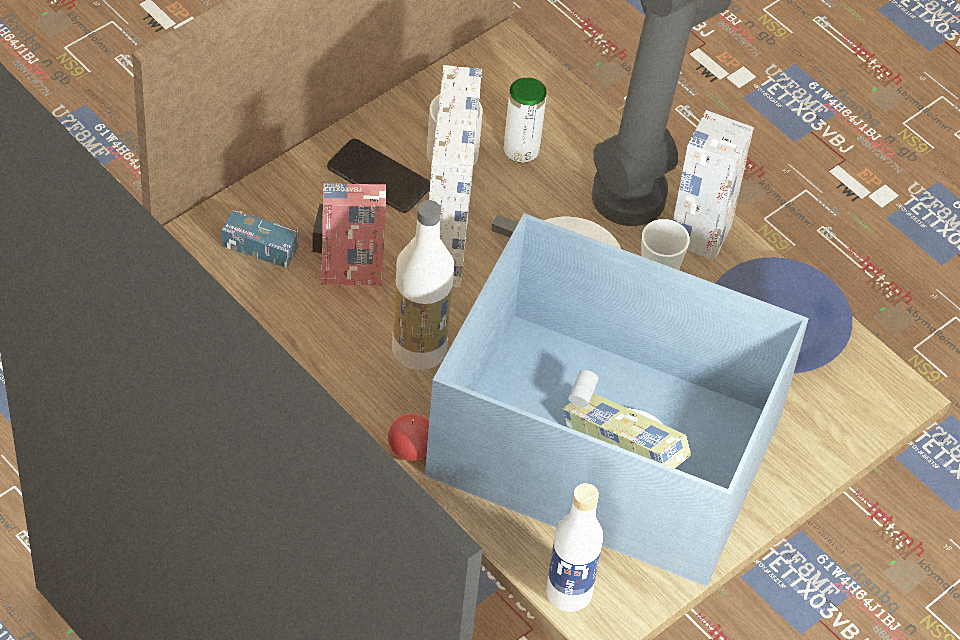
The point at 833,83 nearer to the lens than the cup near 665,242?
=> No
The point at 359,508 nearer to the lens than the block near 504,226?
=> Yes
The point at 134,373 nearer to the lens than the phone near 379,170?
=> Yes
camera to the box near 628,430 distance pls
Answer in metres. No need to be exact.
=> Depth: 3.3 m.
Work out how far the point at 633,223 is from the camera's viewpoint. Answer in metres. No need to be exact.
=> That's 3.6 m.
